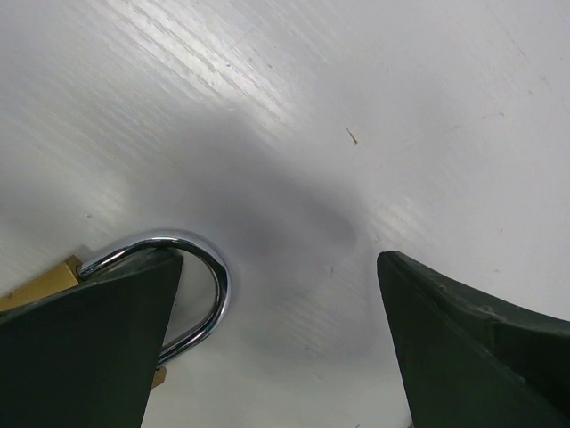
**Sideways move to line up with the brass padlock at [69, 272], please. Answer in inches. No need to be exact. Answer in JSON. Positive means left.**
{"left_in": 3}

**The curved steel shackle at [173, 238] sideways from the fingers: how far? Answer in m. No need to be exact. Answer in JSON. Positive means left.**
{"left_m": 0.04}

